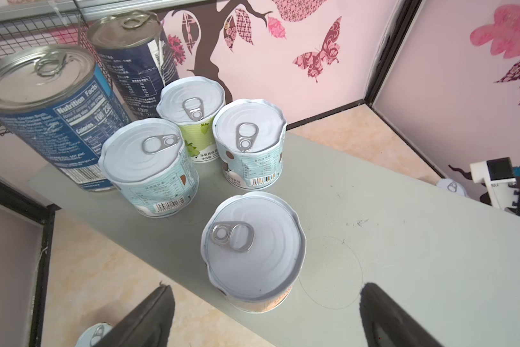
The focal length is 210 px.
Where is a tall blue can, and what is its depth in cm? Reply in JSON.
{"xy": [46, 91], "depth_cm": 16.2}
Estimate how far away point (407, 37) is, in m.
0.711
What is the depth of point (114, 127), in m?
0.206
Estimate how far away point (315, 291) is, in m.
0.191
